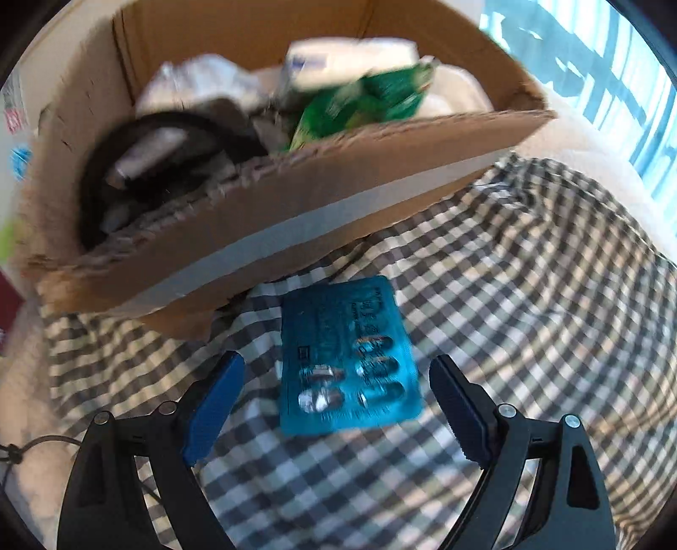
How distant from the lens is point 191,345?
138mm

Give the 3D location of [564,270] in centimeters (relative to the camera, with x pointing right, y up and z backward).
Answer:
(19.4, 1.1, -16.4)

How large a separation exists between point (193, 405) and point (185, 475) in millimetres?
30

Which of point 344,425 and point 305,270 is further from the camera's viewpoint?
point 305,270

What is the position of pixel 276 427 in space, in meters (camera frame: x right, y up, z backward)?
(-0.032, -0.072, -0.114)

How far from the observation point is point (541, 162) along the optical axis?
18.2 centimetres

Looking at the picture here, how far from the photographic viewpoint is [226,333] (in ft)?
0.463

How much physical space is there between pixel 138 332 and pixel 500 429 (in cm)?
20.7

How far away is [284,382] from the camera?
12.3cm

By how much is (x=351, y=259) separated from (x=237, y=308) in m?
0.084

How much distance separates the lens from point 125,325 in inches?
5.51

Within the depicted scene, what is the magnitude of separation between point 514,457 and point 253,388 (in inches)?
4.76

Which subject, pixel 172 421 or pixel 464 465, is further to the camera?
pixel 464 465

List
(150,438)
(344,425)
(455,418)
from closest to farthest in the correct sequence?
(150,438) → (455,418) → (344,425)

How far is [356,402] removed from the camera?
4.55 inches

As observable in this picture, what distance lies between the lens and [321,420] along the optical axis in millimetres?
111

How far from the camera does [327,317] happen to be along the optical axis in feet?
0.478

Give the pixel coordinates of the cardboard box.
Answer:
(296, 203)
